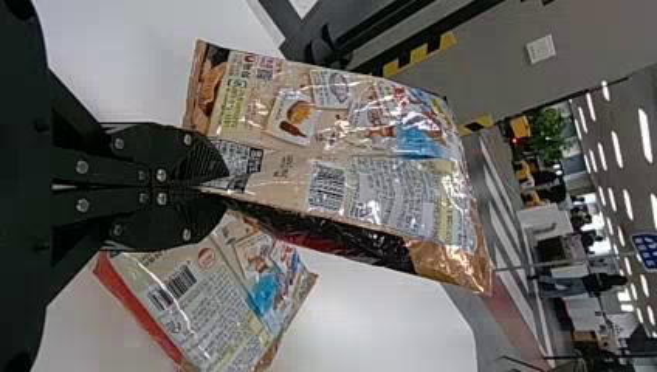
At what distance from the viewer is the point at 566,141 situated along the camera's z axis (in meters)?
7.09

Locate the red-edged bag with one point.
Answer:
[209, 310]

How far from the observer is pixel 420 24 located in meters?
2.08

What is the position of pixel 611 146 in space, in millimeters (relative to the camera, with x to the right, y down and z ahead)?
(5619, -772, 6753)

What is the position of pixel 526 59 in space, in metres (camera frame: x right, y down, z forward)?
(1.084, -0.705, 1.883)

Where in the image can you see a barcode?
[327,186]

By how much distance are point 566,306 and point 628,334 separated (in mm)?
987

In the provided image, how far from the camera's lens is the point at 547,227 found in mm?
7384

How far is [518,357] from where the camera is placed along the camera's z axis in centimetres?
434.5

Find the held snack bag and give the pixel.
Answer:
(372, 146)

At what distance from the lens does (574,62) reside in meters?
1.83

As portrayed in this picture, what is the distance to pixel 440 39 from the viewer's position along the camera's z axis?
1921mm

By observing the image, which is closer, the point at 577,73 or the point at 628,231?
the point at 577,73

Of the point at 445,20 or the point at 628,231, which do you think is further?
the point at 628,231

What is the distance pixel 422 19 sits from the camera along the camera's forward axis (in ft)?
6.79

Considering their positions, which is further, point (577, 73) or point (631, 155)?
point (631, 155)

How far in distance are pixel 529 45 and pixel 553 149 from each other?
6.49 metres

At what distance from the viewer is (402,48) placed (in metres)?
1.27

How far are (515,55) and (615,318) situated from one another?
706.6cm

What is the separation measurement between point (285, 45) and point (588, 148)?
24.875 feet
